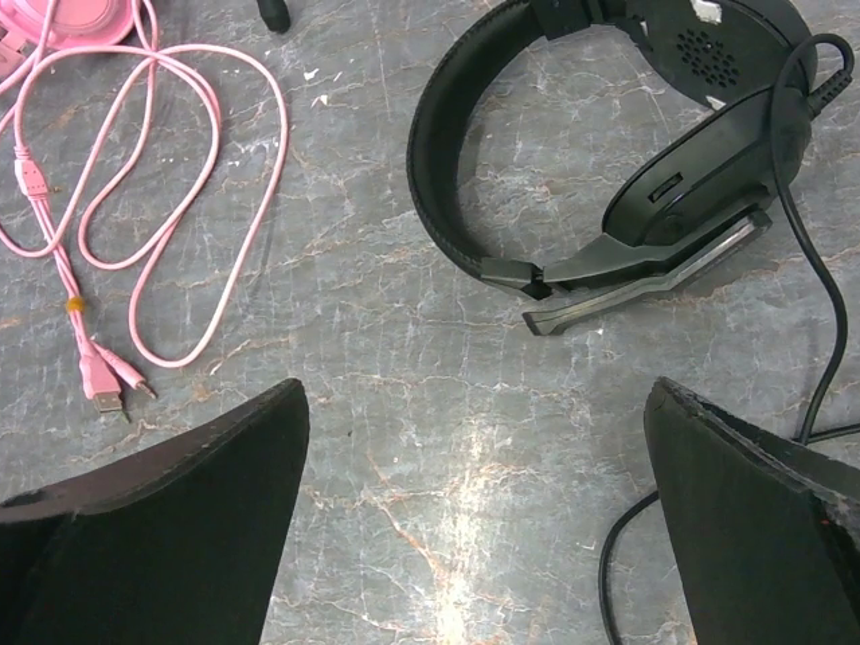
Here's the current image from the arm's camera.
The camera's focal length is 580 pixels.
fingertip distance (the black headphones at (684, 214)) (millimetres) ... 119
